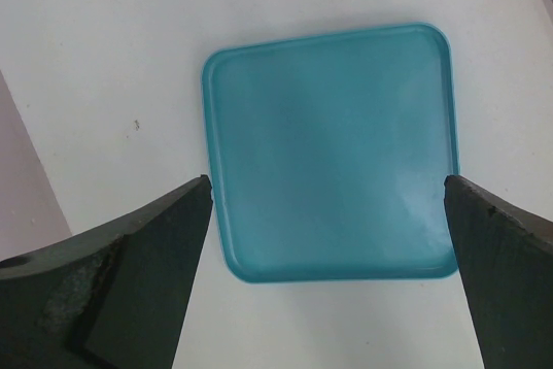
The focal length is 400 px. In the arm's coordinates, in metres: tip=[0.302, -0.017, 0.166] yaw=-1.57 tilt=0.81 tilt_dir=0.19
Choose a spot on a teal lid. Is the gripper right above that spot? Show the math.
Teal lid: pixel (327, 110)
Where the gripper would land: (368, 139)
Error right in the picture ≈ -0.030 m
Error up in the picture ≈ 0.021 m
Picture right, in the arm's axes = (cos(yaw), sin(yaw)) = (cos(-1.57), sin(-1.57)) = (0.001, -1.000)
Picture up, in the arm's axes = (-sin(yaw), cos(yaw)) = (1.000, 0.001)
Move = error right × picture right + error up × picture up = -0.030 × (0.001, -1.000) + 0.021 × (1.000, 0.001) = (0.021, 0.030) m
Target = tip + move = (0.302, -0.017) + (0.021, 0.030) = (0.323, 0.013) m
Length of the move = √(0.021² + 0.030²) = 0.037 m
Lined up (within 0.02 m)? 0.037 ≥ 0.02, so no
